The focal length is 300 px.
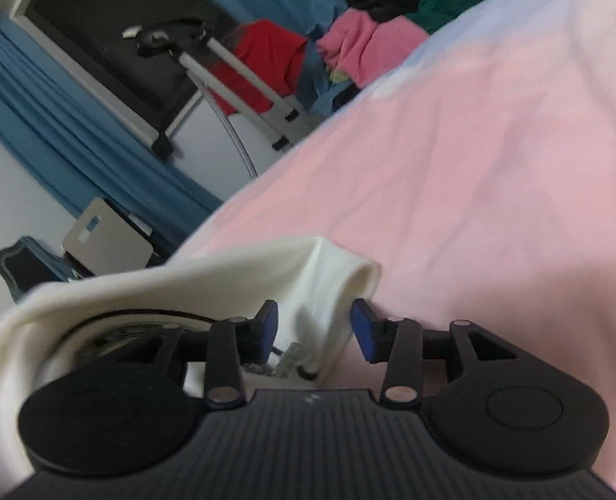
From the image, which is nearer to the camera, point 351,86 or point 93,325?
point 93,325

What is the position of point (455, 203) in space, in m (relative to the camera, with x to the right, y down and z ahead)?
(0.082, -0.026, 0.154)

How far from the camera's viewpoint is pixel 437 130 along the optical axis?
7.49 inches

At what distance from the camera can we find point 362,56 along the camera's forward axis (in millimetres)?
911

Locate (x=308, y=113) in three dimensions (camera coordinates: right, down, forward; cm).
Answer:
(0.0, -54.8, 113.4)

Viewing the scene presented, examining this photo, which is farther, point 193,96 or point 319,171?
point 193,96

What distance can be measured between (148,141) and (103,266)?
83.2 centimetres

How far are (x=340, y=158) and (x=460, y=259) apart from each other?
16.2cm

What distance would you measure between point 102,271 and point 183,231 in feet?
2.463

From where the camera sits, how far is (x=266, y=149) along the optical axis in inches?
61.39

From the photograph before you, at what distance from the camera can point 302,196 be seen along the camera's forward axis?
27.7 cm

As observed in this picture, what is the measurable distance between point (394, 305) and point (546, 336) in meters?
0.078

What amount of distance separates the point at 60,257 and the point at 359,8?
2054 mm

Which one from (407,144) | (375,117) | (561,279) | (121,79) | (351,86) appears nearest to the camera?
(561,279)

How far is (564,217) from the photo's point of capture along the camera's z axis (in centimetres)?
10.1

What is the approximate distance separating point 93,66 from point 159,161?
2.659 ft

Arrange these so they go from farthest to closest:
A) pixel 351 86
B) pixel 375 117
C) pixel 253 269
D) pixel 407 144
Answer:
pixel 351 86 → pixel 375 117 → pixel 407 144 → pixel 253 269

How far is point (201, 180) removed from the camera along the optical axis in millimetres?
1684

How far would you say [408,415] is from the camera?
0.171ft

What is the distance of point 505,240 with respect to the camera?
121 millimetres

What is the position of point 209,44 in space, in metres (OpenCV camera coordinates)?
(-0.360, -0.736, 0.865)

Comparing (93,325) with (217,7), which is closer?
(93,325)

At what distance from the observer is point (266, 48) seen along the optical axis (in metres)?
0.904
